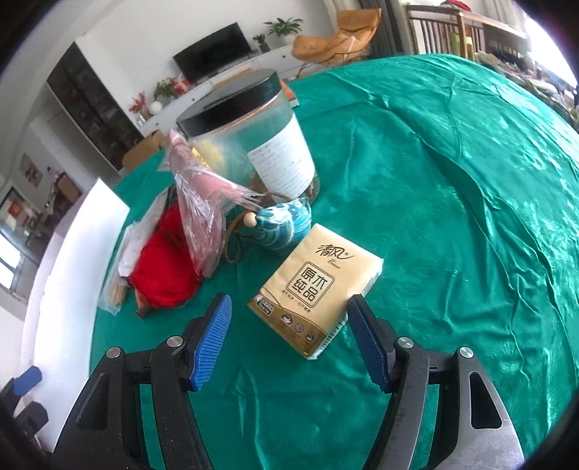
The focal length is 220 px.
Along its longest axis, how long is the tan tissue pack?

Approx. 0.066 m

